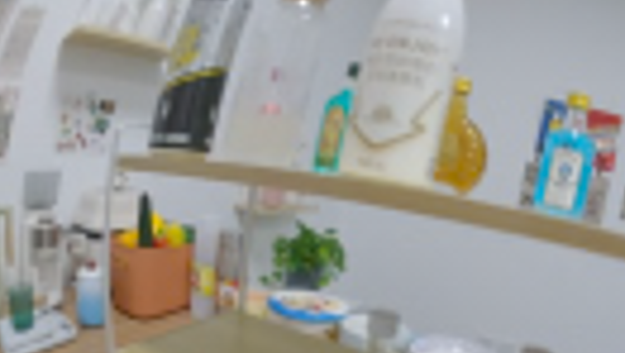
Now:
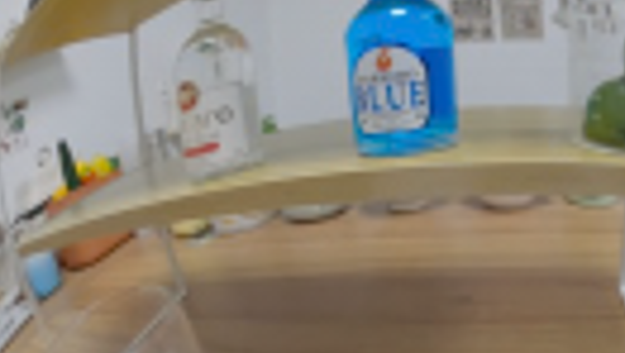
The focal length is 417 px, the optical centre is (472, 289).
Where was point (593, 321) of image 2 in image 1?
out of view
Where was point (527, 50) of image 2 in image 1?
hidden
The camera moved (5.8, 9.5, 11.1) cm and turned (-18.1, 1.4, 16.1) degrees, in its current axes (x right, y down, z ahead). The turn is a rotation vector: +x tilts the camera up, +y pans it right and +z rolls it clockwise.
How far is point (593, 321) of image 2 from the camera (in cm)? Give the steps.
In image 1: out of view, so can't triangulate
Depth by eye ≈ 32.2 cm
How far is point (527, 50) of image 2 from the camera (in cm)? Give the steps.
In image 1: hidden, so can't triangulate
Depth by eye ≈ 164.6 cm
